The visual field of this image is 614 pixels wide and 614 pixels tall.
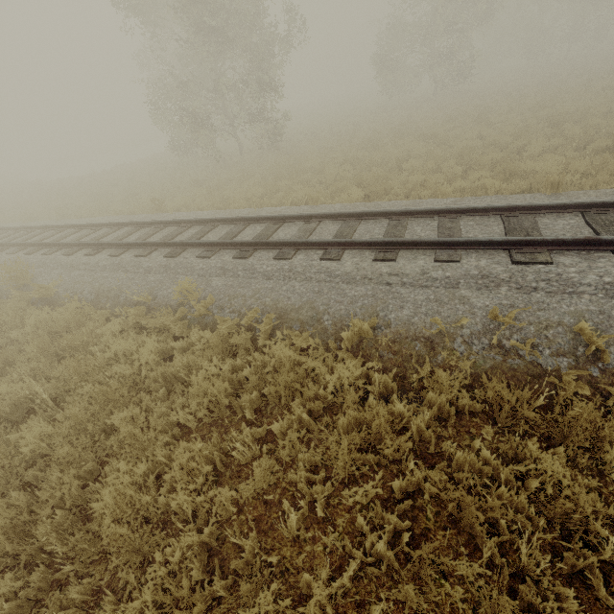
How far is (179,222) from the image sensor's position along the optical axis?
31.9 feet

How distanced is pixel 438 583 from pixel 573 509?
1.34 metres

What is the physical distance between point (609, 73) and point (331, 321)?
2898 centimetres

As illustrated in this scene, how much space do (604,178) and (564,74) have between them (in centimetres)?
2500

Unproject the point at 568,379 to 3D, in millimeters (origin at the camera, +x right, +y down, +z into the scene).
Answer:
(3025, 838, 3553)

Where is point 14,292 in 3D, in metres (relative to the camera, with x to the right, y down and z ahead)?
(-7.66, -0.39, 8.05)

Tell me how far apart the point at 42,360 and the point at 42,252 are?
21.9 feet

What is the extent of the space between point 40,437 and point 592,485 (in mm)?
6407

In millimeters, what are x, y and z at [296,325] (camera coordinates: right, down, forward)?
(-171, 318, 5223)

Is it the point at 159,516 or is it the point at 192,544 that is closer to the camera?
the point at 192,544

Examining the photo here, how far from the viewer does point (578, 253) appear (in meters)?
4.89

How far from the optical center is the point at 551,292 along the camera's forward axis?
4.50 metres

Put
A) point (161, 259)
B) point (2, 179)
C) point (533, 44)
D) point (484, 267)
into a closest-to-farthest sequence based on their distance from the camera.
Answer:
point (484, 267) < point (161, 259) < point (533, 44) < point (2, 179)

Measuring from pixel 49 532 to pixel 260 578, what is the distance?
8.00ft

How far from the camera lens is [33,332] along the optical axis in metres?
7.07

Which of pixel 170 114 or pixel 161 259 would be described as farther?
pixel 170 114

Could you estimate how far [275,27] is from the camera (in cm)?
1780

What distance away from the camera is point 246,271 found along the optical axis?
6.66 metres

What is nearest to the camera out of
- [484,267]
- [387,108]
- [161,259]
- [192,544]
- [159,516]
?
[192,544]

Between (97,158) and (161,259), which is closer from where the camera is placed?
(161,259)

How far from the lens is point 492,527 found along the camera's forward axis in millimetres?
2895

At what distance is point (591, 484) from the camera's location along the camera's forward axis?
114 inches

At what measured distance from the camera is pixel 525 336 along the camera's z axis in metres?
4.07
